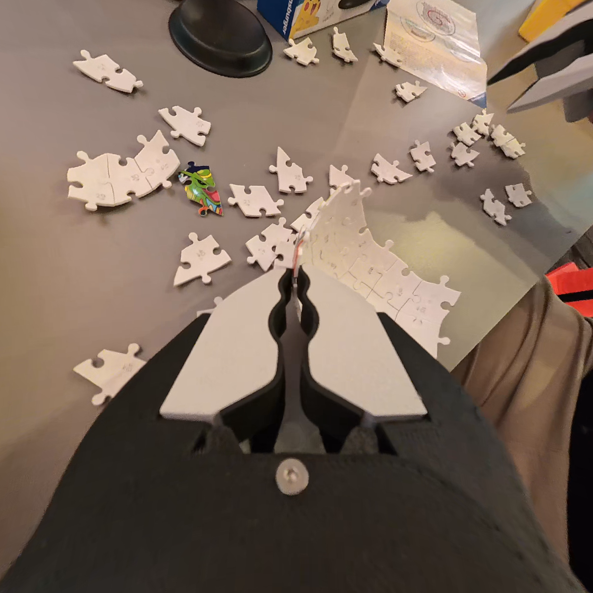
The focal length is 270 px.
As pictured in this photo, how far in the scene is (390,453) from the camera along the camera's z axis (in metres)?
0.058

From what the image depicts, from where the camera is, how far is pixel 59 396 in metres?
0.141

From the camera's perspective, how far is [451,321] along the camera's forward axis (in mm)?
229

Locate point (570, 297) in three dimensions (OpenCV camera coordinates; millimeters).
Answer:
(831, 0, 829)

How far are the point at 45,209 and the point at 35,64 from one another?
0.383 ft

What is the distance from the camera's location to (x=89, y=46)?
20.0 cm

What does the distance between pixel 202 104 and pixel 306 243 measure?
17.0 cm

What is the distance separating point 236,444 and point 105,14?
33.5 centimetres

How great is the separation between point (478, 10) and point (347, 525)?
66.2 centimetres

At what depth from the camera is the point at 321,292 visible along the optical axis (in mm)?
105

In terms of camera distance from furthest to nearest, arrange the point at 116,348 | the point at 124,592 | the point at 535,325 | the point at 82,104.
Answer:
the point at 535,325
the point at 82,104
the point at 116,348
the point at 124,592

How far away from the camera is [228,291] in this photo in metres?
0.182

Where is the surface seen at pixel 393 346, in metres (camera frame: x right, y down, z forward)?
(0.029, 0.015, 0.082)

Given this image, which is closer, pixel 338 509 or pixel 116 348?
pixel 338 509

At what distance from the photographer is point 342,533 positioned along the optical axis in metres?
0.044

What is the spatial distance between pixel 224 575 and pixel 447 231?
286 millimetres

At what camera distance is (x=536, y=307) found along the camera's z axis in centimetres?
31.2

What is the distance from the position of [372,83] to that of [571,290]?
154.7 centimetres

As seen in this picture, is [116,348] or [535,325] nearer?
[116,348]

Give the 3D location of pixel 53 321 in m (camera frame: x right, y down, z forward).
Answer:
(-0.135, 0.014, 0.149)

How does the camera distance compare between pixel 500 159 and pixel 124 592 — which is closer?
pixel 124 592

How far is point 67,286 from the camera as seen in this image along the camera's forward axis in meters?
0.155

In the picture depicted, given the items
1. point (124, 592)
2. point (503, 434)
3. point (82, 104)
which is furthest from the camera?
point (503, 434)
